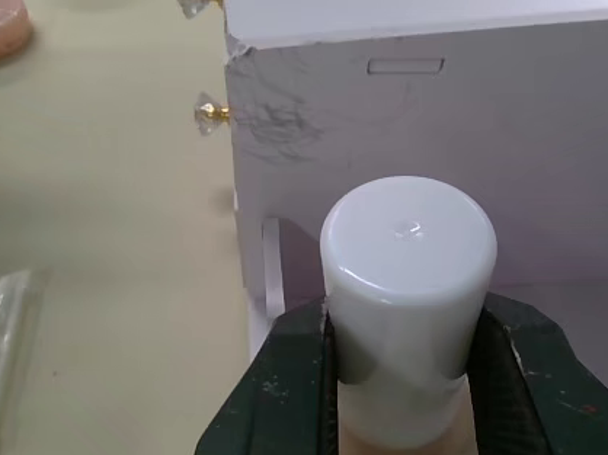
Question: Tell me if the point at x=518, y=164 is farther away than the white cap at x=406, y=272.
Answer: yes

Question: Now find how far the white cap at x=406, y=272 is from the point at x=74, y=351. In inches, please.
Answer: about 7.2 inches

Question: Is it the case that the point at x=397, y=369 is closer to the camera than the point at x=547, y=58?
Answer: yes

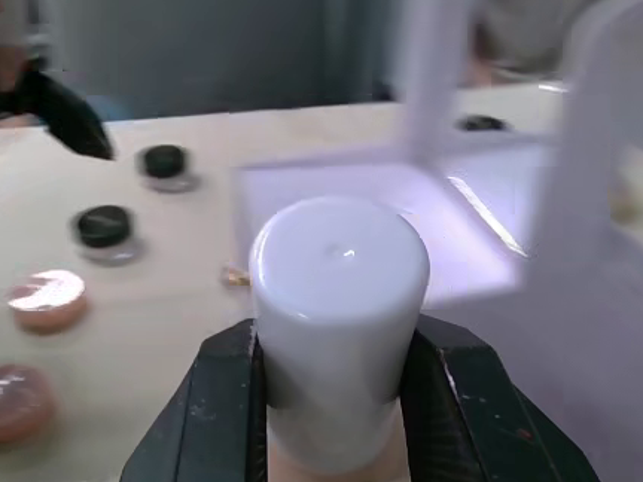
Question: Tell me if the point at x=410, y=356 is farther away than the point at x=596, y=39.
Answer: no

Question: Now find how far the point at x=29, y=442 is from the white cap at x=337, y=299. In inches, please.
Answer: about 13.1 inches

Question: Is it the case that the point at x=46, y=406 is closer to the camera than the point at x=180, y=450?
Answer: no

